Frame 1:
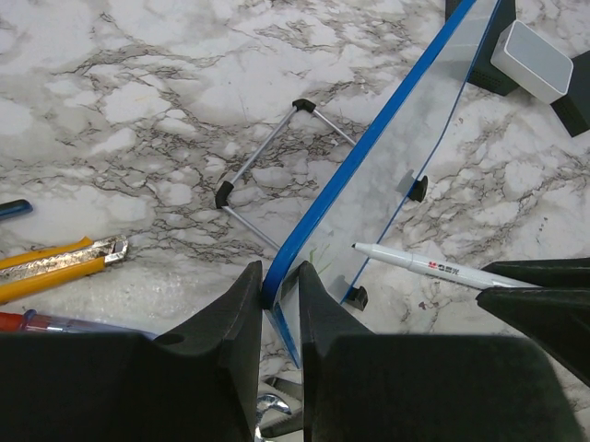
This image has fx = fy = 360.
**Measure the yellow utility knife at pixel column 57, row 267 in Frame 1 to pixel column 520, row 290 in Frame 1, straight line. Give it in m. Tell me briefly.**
roughly 0.309 metres

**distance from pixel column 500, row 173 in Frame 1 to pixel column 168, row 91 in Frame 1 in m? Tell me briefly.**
Close to 0.401 metres.

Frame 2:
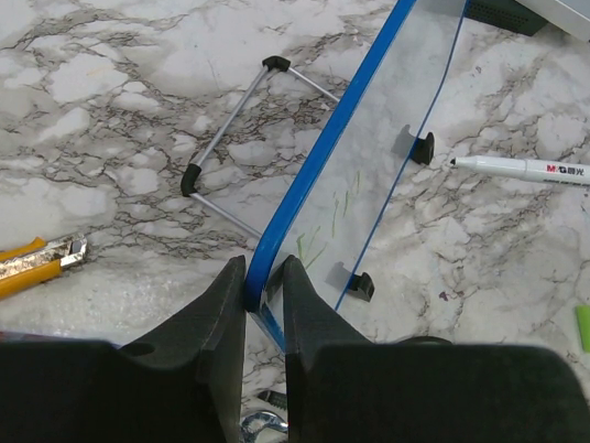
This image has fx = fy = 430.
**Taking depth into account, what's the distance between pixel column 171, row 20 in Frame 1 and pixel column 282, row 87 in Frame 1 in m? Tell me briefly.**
About 0.131 metres apart.

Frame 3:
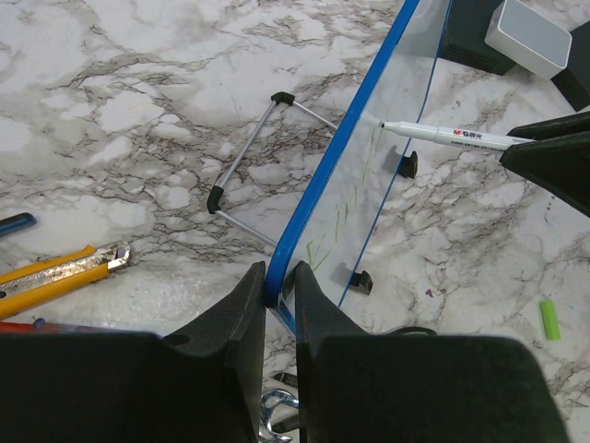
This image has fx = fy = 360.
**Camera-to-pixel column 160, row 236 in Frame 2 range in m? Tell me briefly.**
Pixel column 160, row 236 in Frame 2 sits about 0.321 metres away.

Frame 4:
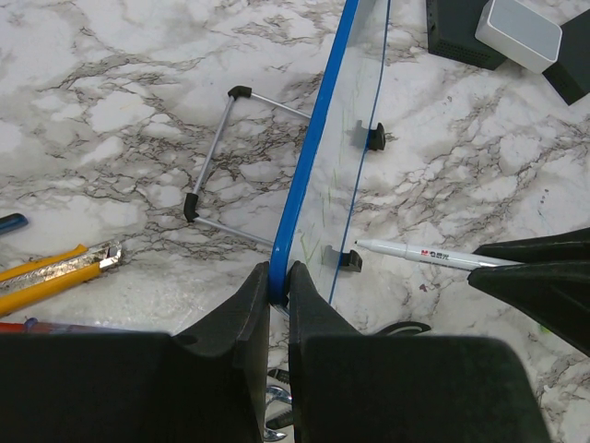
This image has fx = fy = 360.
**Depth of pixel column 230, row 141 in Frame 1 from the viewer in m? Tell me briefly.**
The camera is 0.355 metres from pixel column 230, row 141 in Frame 1.

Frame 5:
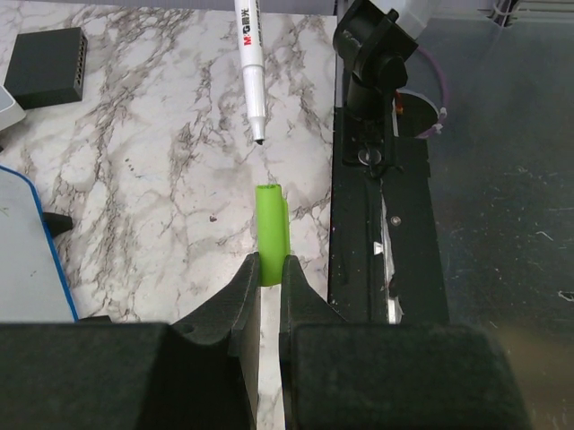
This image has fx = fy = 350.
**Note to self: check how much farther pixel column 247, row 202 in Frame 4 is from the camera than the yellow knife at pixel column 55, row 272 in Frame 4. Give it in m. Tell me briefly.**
Around 0.065 metres deeper.

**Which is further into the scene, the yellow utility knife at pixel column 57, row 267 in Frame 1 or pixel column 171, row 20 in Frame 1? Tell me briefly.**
That would be pixel column 171, row 20 in Frame 1.

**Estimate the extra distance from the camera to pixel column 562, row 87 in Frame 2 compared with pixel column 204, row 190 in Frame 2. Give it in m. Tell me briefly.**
Pixel column 562, row 87 in Frame 2 sits 0.137 metres further back.

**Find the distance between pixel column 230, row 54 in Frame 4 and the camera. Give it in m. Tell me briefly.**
0.391 metres, roughly.

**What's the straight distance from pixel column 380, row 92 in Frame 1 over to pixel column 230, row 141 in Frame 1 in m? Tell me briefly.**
Looks like 0.194 metres.

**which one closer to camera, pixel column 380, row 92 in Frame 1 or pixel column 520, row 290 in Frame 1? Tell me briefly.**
That would be pixel column 520, row 290 in Frame 1.

